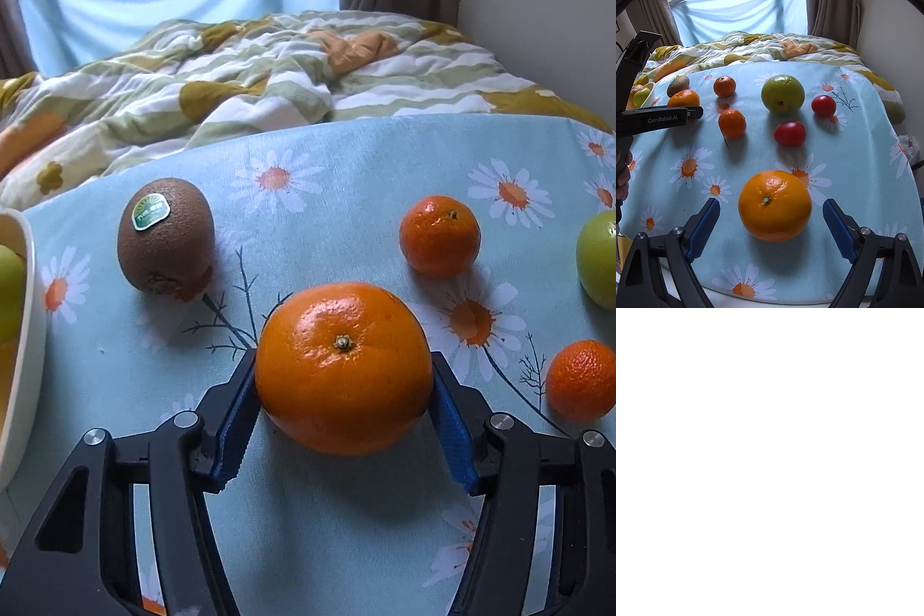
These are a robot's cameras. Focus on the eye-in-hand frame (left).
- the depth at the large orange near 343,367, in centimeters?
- ~8.4cm
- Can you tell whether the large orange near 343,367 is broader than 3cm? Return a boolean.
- true
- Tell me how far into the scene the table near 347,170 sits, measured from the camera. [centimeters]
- ~18.6cm
